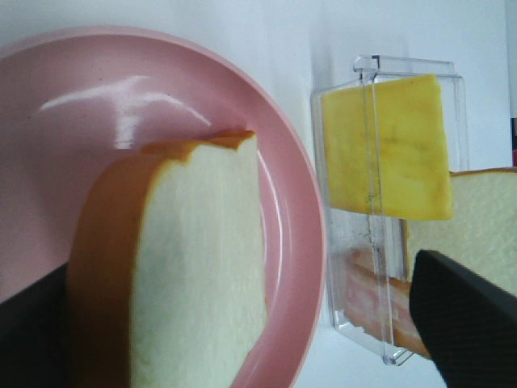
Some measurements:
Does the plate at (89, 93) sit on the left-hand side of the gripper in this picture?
yes

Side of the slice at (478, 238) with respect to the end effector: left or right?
right

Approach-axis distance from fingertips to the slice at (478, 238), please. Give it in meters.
0.165 meters

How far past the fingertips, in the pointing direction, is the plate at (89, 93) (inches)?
2.6 inches

